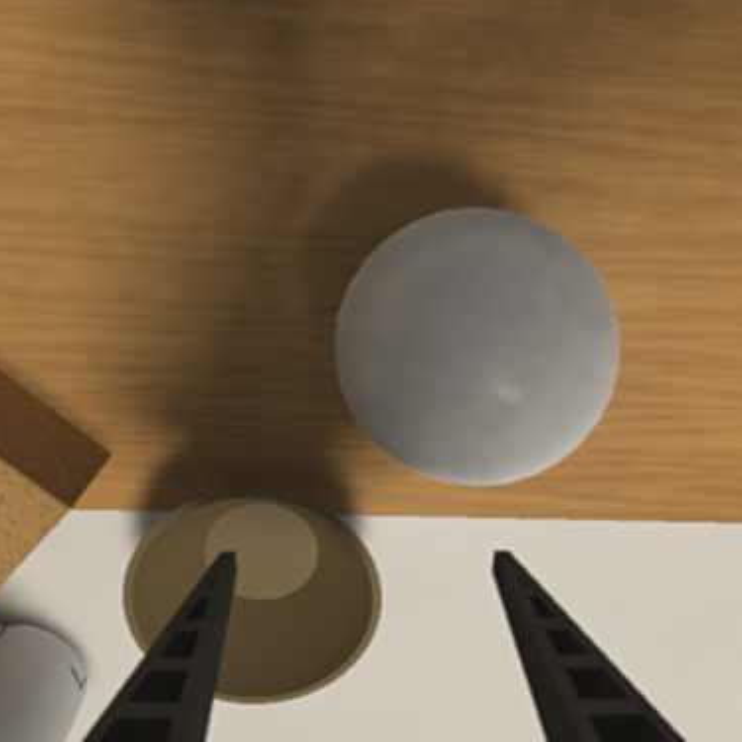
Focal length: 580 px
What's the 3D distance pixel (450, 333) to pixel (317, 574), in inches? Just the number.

5

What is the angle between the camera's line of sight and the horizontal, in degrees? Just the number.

71

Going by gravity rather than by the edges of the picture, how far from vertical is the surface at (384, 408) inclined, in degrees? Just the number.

41

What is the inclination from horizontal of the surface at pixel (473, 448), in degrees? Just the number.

24

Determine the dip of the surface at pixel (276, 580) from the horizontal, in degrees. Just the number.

0

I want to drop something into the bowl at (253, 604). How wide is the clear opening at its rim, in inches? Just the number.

3

